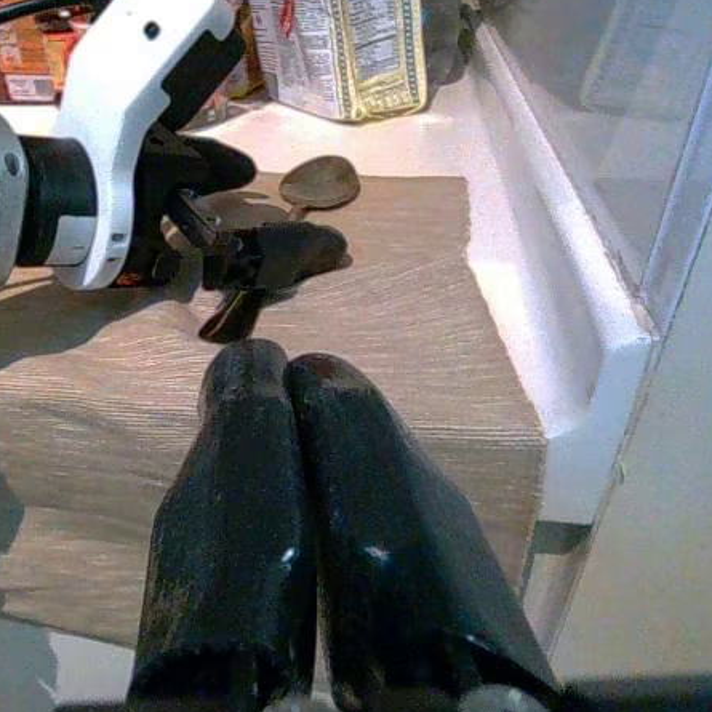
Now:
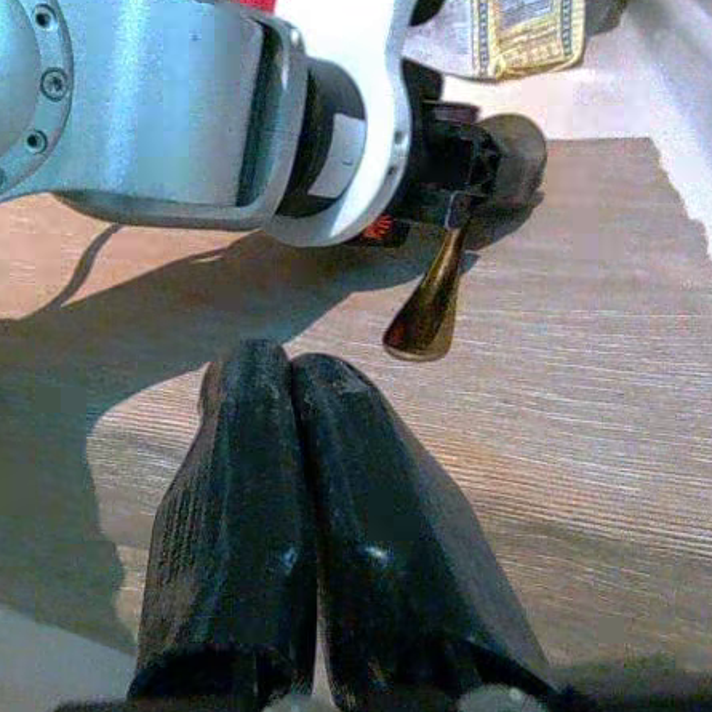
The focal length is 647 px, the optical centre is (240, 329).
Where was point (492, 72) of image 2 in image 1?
[354, 116]
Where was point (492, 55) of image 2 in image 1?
[353, 102]
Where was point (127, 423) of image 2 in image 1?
[35, 394]
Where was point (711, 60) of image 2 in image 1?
[506, 109]
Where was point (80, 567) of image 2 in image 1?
[4, 533]
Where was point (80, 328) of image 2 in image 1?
out of view
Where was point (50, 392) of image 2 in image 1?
out of view
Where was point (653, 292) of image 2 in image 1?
[440, 282]
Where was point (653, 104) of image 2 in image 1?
[473, 143]
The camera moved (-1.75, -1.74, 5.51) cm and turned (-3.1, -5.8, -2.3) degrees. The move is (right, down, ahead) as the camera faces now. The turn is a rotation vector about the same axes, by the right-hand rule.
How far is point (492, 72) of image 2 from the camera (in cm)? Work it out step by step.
Match in image 1: (354, 116)
Lens distortion: small
With the camera's turn undone = (354, 116) rotated by (3.1, 5.8, 2.3) degrees = (436, 77)
Parallax in x = 436 − 492 = -56 px
Pixels from centre = 436 − 240 = 196 px
Depth = (focal length × move right − pixels from centre × move ahead) / parallax = (647 × (-1.75) − 196 × 5.51) / (-56) = (-1132.25 − 1079.96) / (-56) = -2212.21 / (-56) = 39.5 cm
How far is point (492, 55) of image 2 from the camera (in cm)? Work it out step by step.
Match in image 1: (353, 102)
Lens distortion: small
With the camera's turn undone = (353, 102) rotated by (3.1, 5.8, 2.3) degrees = (435, 62)
Parallax in x = 435 − 492 = -57 px
Pixels from centre = 435 − 240 = 195 px
Depth = (focal length × move right − pixels from centre × move ahead) / parallax = (647 × (-1.75) − 195 × 5.51) / (-57) = (-1132.25 − 1074.45) / (-57) = -2206.7 / (-57) = 38.7 cm
